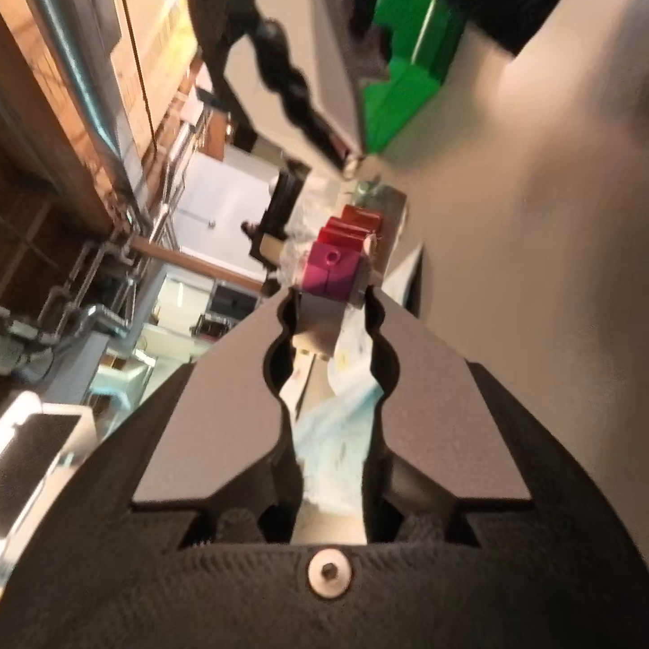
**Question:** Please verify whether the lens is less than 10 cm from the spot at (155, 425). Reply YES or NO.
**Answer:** YES

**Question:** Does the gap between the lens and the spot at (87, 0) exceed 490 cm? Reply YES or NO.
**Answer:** NO

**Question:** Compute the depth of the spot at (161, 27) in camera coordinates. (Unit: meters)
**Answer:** about 5.01 m

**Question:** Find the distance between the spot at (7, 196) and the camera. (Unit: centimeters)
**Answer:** about 371 cm

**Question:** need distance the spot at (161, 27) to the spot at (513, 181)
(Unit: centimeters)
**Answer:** about 660 cm

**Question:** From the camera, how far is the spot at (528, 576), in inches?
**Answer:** about 2 in

